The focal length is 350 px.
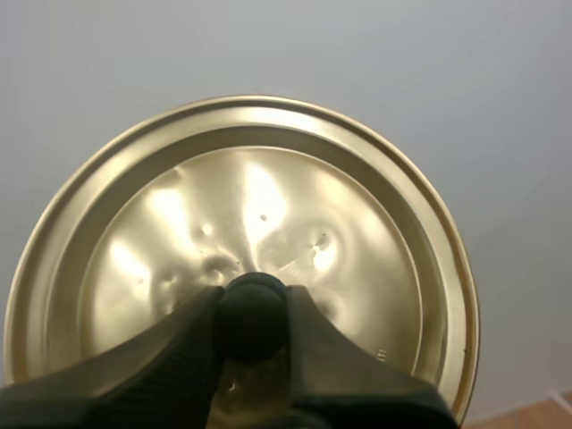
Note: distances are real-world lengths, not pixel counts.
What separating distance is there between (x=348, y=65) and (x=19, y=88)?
0.874 feet

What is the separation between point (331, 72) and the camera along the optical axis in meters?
0.309

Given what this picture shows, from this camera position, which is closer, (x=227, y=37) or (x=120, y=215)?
(x=120, y=215)

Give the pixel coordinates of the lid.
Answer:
[242, 206]

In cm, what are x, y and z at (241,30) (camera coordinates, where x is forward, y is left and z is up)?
(28.2, 4.1, 14.9)

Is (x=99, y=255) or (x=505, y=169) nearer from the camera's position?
(x=99, y=255)

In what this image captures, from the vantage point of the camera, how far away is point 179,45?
27.6 cm

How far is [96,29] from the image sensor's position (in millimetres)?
262

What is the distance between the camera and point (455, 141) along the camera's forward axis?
362 millimetres

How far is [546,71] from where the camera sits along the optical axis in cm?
35.8

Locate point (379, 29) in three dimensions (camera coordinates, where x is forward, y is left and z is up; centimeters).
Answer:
(30.4, -7.7, 16.3)

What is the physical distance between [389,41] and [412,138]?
0.309ft

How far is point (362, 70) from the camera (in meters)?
0.314

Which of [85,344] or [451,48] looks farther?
[451,48]

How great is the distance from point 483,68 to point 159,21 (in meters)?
0.301

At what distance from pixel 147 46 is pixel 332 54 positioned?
153 millimetres

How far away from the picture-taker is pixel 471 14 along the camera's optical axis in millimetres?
318

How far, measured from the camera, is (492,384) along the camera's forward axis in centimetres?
52.6
